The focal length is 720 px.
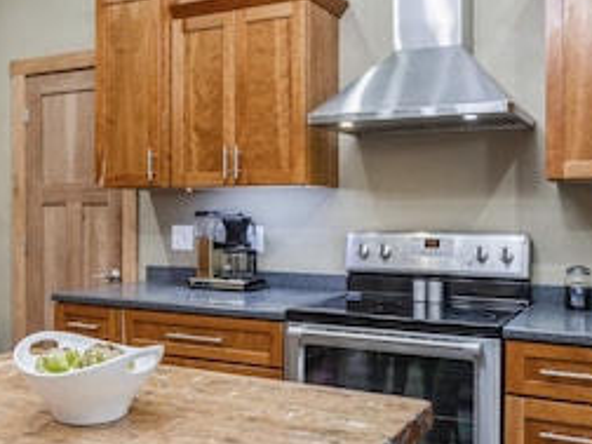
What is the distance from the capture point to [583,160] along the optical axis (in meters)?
2.51

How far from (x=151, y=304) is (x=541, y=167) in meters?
1.66

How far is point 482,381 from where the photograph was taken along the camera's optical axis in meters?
2.32

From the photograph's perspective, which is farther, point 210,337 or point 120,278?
point 120,278

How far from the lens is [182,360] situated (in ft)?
9.42

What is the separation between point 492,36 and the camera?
301 cm

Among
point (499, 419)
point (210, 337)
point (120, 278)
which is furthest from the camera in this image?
point (120, 278)

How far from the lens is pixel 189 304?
2875 millimetres

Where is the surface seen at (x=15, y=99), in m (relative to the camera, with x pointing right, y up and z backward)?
(-1.66, 0.72, -4.26)

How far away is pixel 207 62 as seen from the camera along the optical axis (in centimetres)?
321

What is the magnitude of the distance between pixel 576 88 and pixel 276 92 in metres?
1.19

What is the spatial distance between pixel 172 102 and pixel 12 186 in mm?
1500

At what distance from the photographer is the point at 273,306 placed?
2.78 metres

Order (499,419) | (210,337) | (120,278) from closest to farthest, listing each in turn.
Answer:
(499,419) < (210,337) < (120,278)

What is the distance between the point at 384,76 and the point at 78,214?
6.73 ft

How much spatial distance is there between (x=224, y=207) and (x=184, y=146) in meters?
0.46

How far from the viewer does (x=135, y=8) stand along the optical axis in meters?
3.33

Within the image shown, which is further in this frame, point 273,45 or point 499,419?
point 273,45

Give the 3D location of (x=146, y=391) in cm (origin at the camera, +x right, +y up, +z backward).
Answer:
(-32, -37, -155)

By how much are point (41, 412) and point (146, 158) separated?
6.74ft

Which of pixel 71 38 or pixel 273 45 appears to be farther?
pixel 71 38

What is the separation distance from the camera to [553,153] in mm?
2553

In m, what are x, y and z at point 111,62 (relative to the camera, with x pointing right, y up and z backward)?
(-0.87, 0.75, -3.39)
